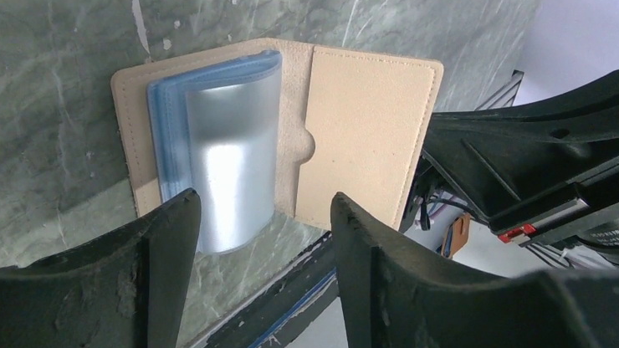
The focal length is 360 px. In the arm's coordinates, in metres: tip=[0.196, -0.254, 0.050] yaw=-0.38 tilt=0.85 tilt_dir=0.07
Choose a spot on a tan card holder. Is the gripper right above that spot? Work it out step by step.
Tan card holder: at (357, 95)
Going straight down, the gripper lands at: (228, 171)
Gap right in the image ≈ 0.058 m
Gap up in the image ≈ 0.027 m
Image right, in the arm's axes = (cos(yaw), sin(yaw)) = (cos(-0.38), sin(-0.38)) = (0.929, -0.371)
Image up, in the arm's axes = (-sin(yaw), cos(yaw)) = (0.371, 0.929)
Move = gap right × image right + gap up × image up = 0.058 × (0.929, -0.371) + 0.027 × (0.371, 0.929) = (0.064, 0.004) m
Target = tip + move = (0.196, -0.254) + (0.064, 0.004) = (0.260, -0.250) m
Length of the move = √(0.064² + 0.004²) = 0.064 m
Lined up (within 0.02 m)? 0.064 ≥ 0.02, so no
